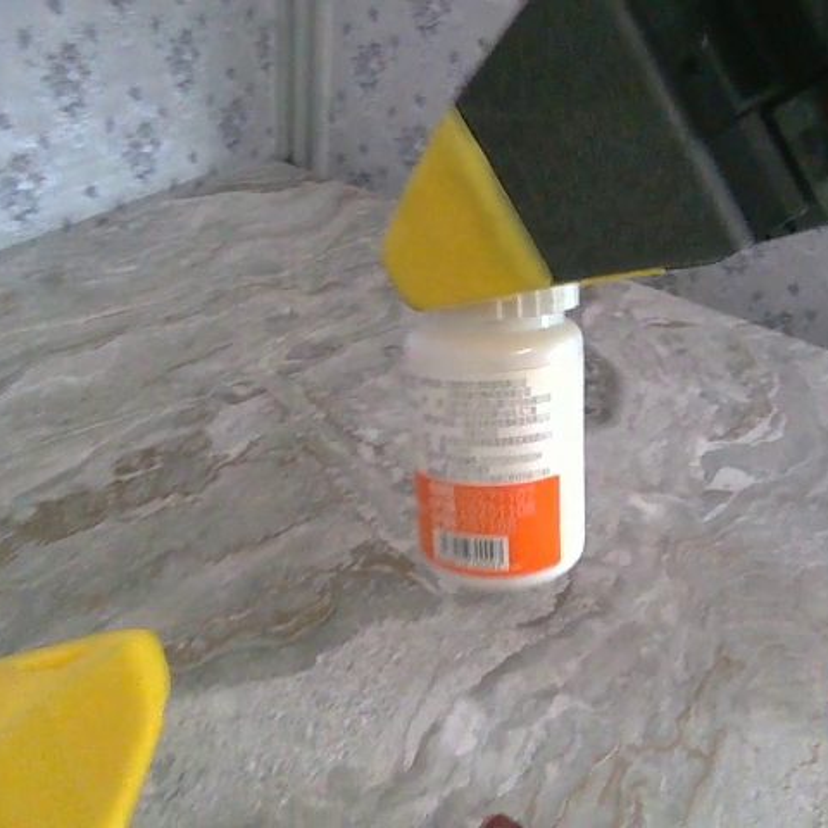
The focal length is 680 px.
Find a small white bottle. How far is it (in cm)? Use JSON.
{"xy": [494, 366], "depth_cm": 14.7}
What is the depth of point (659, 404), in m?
0.469
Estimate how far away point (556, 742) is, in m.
0.268
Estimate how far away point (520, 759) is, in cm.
26.0
